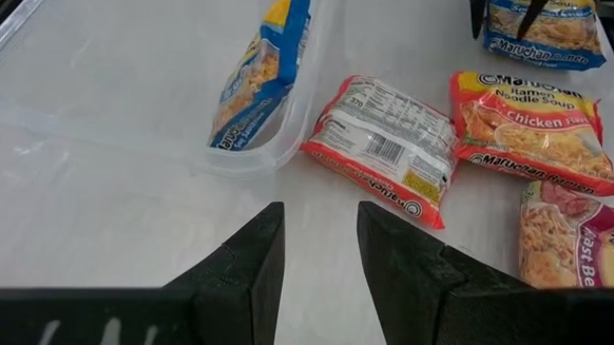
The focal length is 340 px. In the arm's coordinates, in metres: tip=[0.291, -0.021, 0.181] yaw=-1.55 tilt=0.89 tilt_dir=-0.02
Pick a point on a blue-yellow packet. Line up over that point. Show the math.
Blue-yellow packet: pixel (261, 81)
Where the gripper would land: (296, 303)
Error right in the image: about -0.028 m
Error up in the image: about 0.125 m
Image right, in the arm's axes = (cos(yaw), sin(yaw)) = (cos(-1.55), sin(-1.55)) = (0.021, -1.000)
Image up, in the arm's axes = (-sin(yaw), cos(yaw)) = (1.000, 0.021)
Move = error right * image right + error up * image up = -0.028 * (0.021, -1.000) + 0.125 * (1.000, 0.021) = (0.124, 0.031) m
Target = tip + move = (0.291, -0.021) + (0.124, 0.031) = (0.415, 0.010) m
Length of the move = sqrt(0.124^2 + 0.031^2) = 0.128 m
Lined up already (within 0.02 m)? 0.128 >= 0.02, so no
